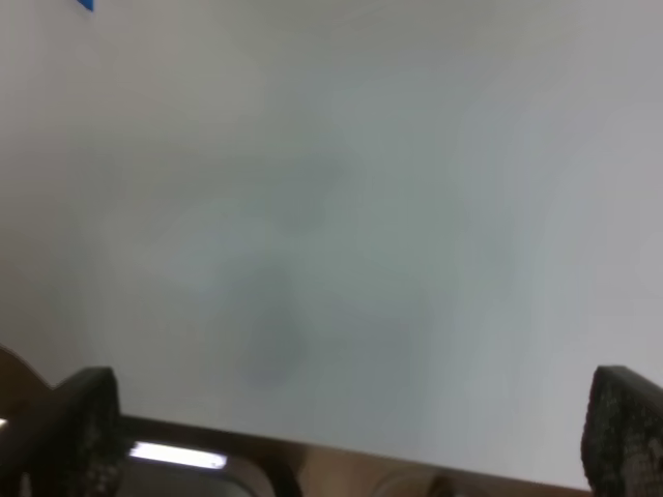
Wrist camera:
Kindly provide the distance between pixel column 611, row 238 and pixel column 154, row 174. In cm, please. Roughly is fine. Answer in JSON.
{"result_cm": 24}

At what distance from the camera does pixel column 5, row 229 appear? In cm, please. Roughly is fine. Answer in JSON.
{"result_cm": 33}

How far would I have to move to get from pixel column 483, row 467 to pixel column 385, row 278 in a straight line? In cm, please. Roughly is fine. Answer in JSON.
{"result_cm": 11}

